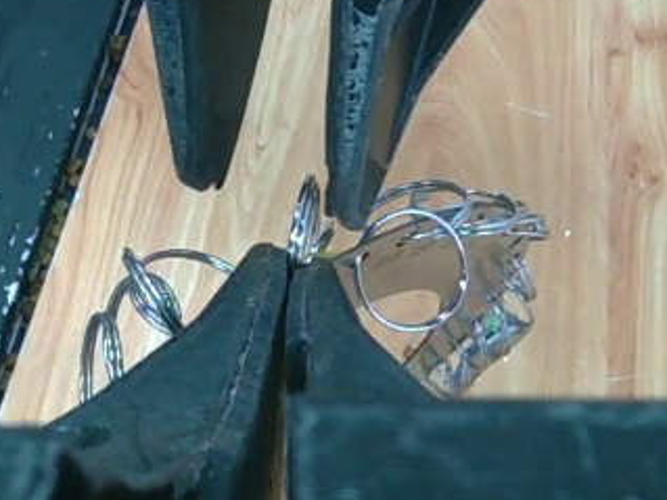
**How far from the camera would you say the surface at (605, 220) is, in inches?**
17.5 inches.

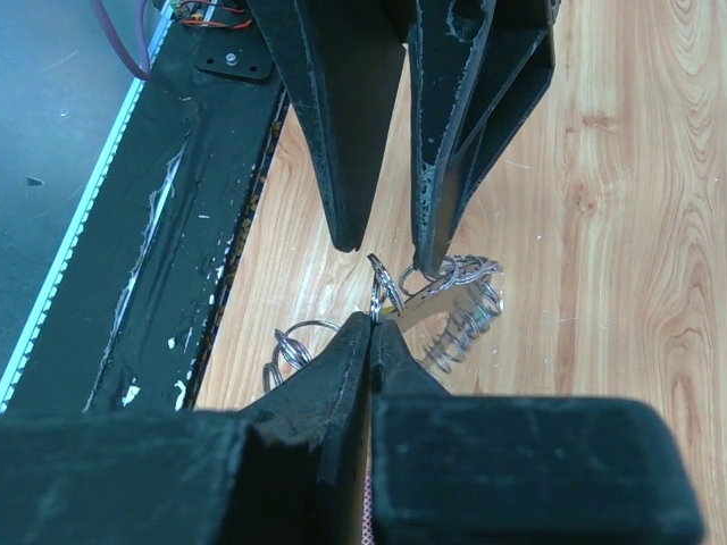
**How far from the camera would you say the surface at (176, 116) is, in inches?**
17.2 inches.

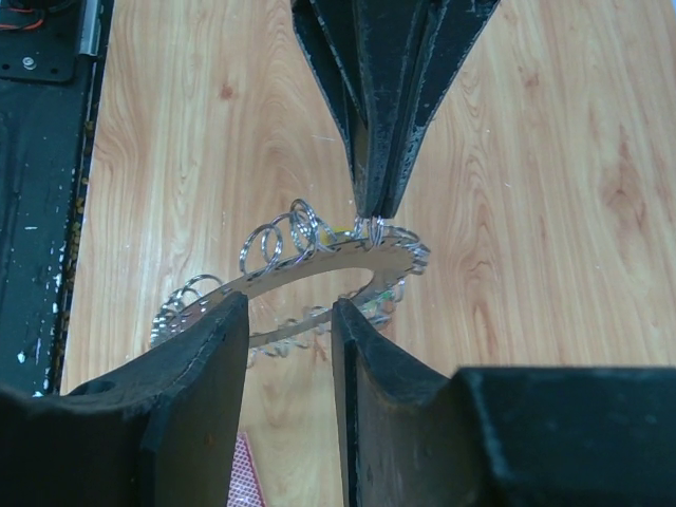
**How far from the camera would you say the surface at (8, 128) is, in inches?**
14.6 inches.

